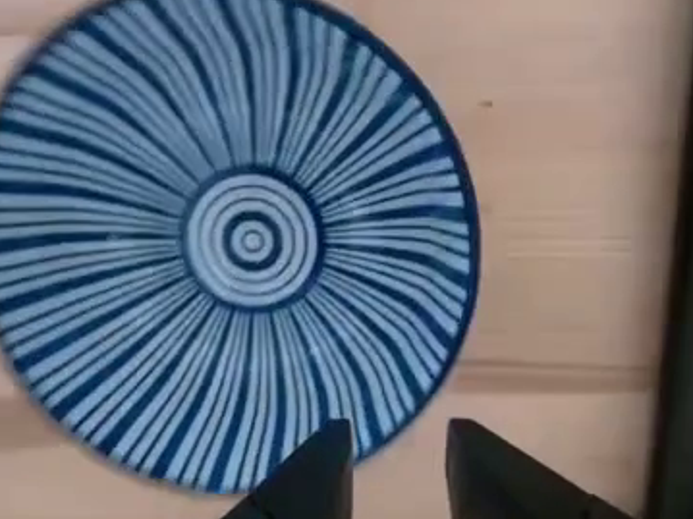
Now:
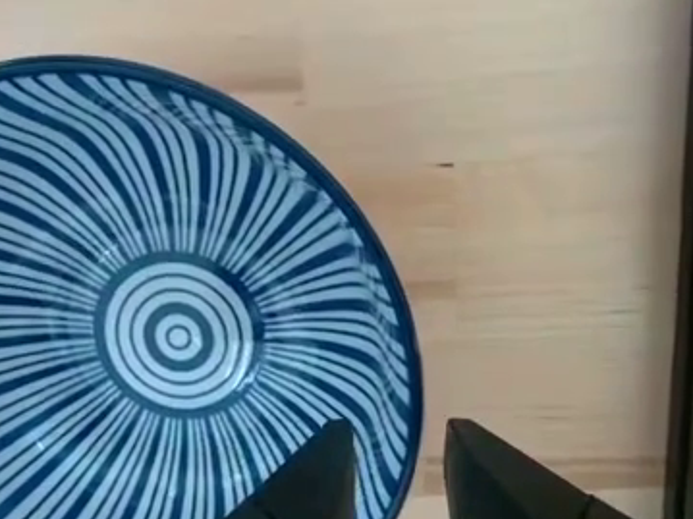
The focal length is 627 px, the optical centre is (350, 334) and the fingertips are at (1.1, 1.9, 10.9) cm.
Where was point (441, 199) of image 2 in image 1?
[483, 132]
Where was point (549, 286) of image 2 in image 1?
[567, 212]
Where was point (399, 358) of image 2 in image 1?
[460, 255]
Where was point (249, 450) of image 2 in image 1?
[308, 343]
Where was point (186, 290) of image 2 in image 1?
[262, 199]
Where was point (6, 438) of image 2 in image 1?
[98, 321]
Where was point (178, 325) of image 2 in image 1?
[253, 230]
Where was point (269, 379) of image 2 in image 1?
[328, 280]
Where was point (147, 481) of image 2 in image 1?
[217, 366]
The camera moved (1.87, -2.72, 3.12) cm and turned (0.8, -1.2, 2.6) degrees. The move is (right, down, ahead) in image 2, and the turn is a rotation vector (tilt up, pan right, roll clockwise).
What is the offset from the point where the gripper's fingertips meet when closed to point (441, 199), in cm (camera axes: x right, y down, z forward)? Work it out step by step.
Same point in image 1: (483, 132)
Lens distortion: small
With the camera's turn undone = (483, 132) rotated by (-0.8, 1.2, -2.6) degrees = (487, 135)
Disparity in y = 135 − 199 = -64 px
Pixels from centre = 135 − 334 = -199 px
Depth = (focal length × move down − pixels from centre × move ahead) ÷ disparity = (627 × (-2.72) − (-199) × 3.12) ÷ (-64) = (-1705.44 − (-620.88)) ÷ (-64) = -1084.56 ÷ (-64) = 16.9 cm
Right of the camera = (x − centre x) × depth ÷ focal length = (441 − 350) × 16.9 ÷ 627 = 2.5 cm
Down from the camera = (y − centre y) × depth ÷ focal length = (199 − 334) × 16.9 ÷ 627 = -3.6 cm
From the fingertips = (right, down, depth) − fingertips = (2.5, -3.6, 16.9) − (1.1, 1.9, 10.9) = (1.4, -5.5, 6.0) cm
Would the fingertips close on that exact spot? no
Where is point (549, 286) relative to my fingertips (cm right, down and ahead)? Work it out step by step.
Same point in image 1: (567, 212)
Lens distortion: small
With the camera's turn undone = (567, 212) rotated by (-0.8, 1.2, -2.6) degrees = (576, 210)
Disparity in y = 210 − 286 = -76 px
Pixels from centre = 210 − 334 = -124 px
Depth = (focal length × move down − pixels from centre × move ahead) ÷ disparity = (627 × (-2.72) − (-124) × 3.12) ÷ (-76) = (-1705.44 − (-386.88)) ÷ (-76) = -1318.56 ÷ (-76) = 17.3 cm
Right of the camera = (x − centre x) × depth ÷ focal length = (549 − 350) × 17.3 ÷ 627 = 5.5 cm
Down from the camera = (y − centre y) × depth ÷ focal length = (286 − 334) × 17.3 ÷ 627 = -1.3 cm
From the fingertips = (right, down, depth) − fingertips = (5.5, -1.3, 17.3) − (1.1, 1.9, 10.9) = (4.4, -3.2, 6.4) cm
Would the fingertips close on that exact spot? no
